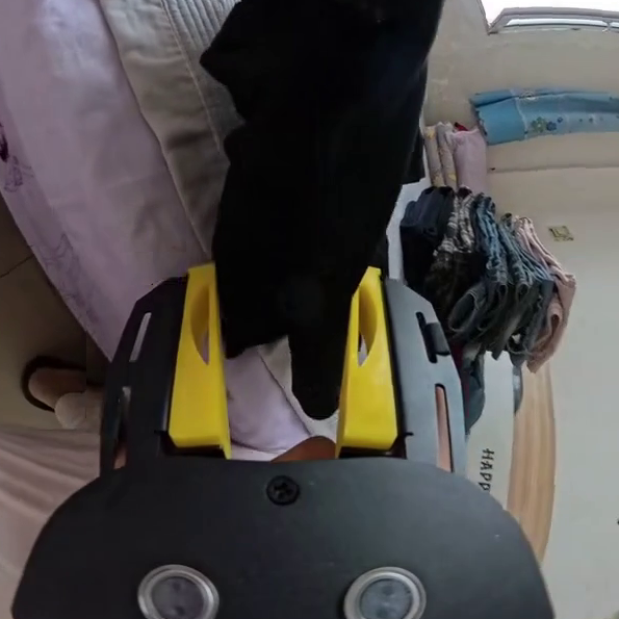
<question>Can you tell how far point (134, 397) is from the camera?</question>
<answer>Approximately 6.6cm.</answer>
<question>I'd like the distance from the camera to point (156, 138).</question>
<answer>11.3cm from the camera.</answer>
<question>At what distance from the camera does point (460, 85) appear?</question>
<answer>The depth is 136.5cm.</answer>
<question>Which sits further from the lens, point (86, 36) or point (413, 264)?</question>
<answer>Point (413, 264) is more distant.</answer>
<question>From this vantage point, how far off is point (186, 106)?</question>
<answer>11.7cm from the camera.</answer>
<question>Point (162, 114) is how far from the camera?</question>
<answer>It's 11.1cm away.</answer>
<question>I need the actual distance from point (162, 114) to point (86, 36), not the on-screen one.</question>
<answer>Somewhere around 6.0cm.</answer>
